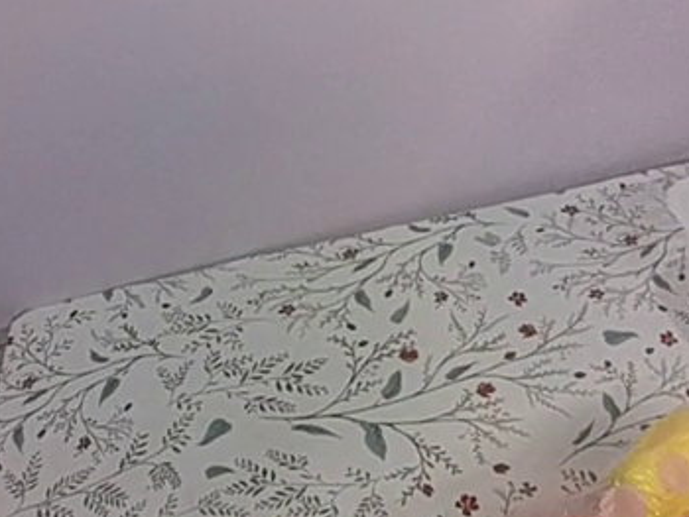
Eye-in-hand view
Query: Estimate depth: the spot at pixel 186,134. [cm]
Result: about 58.7 centimeters
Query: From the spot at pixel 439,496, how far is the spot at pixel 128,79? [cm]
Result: about 42.0 centimeters
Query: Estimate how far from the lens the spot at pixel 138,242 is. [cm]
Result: about 64.8 centimeters
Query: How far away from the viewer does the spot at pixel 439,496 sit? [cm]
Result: about 45.9 centimeters
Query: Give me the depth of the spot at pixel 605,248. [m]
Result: about 0.630 meters
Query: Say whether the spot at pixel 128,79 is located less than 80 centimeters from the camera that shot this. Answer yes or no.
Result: yes
